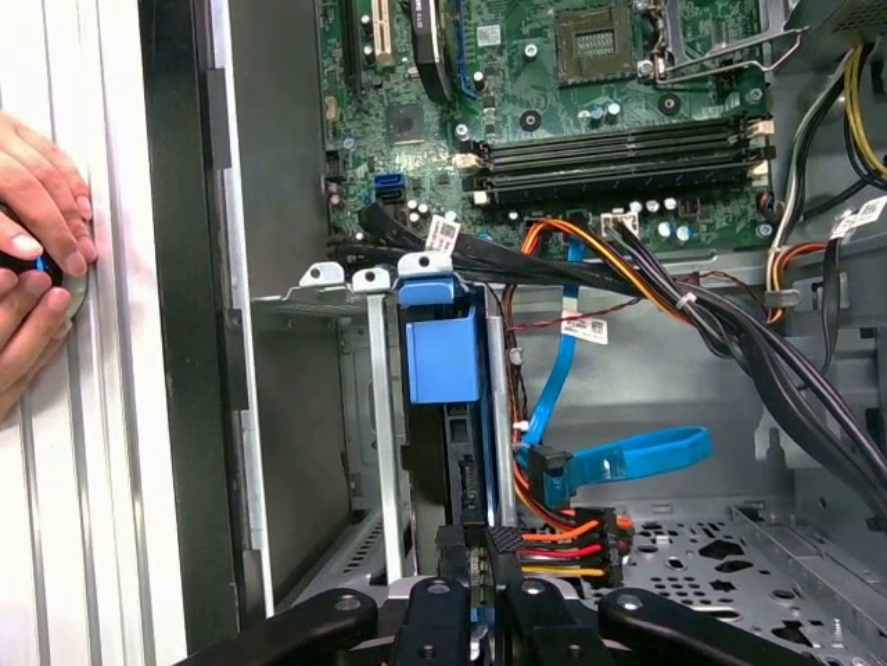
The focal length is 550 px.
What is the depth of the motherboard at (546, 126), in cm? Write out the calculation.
Actual size: about 24.2 cm
Opposite edges: (325, 126), (771, 126)
Size in the image = 771 - 325 = 446 px
Depth = focal length * actual size / size in the image = 550 * 24.2 / 446 = 29.8 cm
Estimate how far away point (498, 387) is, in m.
0.185
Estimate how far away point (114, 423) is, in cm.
36.9
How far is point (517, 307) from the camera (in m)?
0.328
